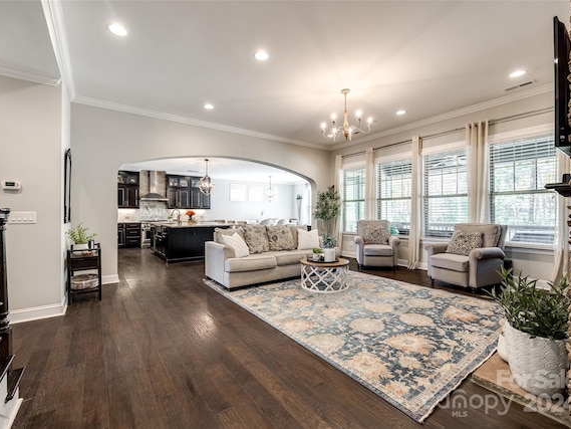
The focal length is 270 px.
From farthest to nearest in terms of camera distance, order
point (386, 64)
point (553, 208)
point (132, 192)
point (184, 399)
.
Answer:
point (132, 192) > point (553, 208) > point (386, 64) > point (184, 399)

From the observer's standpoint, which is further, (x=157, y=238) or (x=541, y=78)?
(x=157, y=238)

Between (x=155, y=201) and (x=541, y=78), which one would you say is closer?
(x=541, y=78)

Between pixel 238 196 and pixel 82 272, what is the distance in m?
8.32

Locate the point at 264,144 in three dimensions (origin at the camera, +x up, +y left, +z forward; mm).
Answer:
(1618, 494, 6244)

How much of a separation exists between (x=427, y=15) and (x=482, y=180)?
3261 millimetres

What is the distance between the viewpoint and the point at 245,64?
336 cm

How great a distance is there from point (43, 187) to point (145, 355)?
229 centimetres

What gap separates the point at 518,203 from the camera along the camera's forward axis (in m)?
4.52

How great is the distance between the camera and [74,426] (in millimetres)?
1471

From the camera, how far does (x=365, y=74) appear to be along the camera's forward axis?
364cm

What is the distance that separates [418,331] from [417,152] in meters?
4.10

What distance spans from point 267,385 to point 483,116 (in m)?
5.46

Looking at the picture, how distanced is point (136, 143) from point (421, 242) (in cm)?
580

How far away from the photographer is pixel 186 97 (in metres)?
4.27

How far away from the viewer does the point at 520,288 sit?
1.81 m

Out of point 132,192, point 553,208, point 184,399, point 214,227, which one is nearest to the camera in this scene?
point 184,399

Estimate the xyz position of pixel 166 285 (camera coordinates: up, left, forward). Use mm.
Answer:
(-1154, 1939, 4347)

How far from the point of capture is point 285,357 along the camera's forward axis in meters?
2.22

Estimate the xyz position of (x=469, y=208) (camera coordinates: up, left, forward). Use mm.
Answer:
(107, -3276, 4936)

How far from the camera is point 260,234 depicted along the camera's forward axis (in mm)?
4873

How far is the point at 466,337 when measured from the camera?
255 cm

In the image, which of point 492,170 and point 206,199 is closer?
point 492,170
